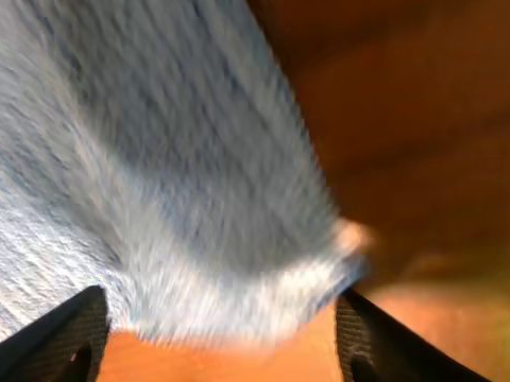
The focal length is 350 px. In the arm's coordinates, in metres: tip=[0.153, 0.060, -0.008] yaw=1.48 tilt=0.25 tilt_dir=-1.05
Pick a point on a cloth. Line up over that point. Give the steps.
Cloth: at (100, 162)
Spot straight below the gripper: (226, 294)
Offset right in the picture ~ -0.032 m
Offset up in the picture ~ 0.040 m
Picture right, in the arm's axes = (cos(yaw), sin(yaw)) = (cos(1.48), sin(1.48)) = (0.091, 0.996)
Picture up, in the arm's axes = (-sin(yaw), cos(yaw)) = (-0.996, 0.091)
Move = offset right * picture right + offset up * picture up = -0.032 * (0.091, 0.996) + 0.040 * (-0.996, 0.091) = (-0.043, -0.028) m
New position = tip + move = (0.153, 0.060) + (-0.043, -0.028) = (0.110, 0.032) m
Length of the move = sqrt((-0.043)**2 + (-0.028)**2) = 0.051 m
Lined up before the move (within 0.02 m)? 0.051 >= 0.02, so no
